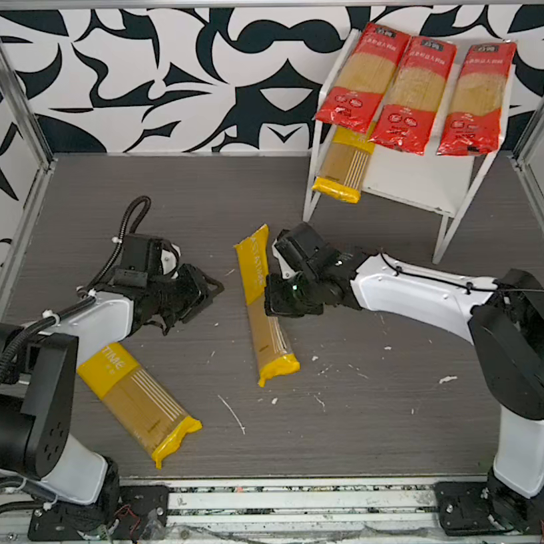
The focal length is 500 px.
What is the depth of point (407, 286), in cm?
59.8
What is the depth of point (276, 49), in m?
1.069
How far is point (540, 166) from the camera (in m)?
1.282
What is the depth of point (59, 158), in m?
1.257
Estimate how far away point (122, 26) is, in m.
1.027
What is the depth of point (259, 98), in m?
1.162
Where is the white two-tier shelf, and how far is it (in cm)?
(441, 185), 96.4 cm
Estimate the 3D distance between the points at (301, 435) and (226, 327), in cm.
23.6
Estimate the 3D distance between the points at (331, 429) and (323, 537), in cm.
15.5
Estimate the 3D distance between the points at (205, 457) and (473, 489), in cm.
41.7
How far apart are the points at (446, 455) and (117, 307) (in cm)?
57.8
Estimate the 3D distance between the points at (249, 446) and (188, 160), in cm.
70.7
